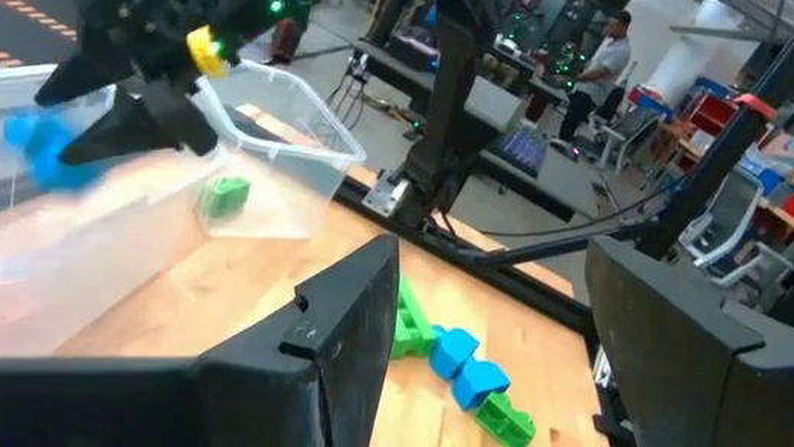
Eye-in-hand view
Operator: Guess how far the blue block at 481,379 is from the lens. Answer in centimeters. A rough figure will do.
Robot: The camera is 57 cm from the blue block at 481,379.
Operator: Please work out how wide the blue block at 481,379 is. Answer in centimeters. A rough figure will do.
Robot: My estimate is 4 cm.
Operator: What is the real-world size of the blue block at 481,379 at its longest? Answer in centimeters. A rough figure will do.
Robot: I make the blue block at 481,379 about 6 cm.
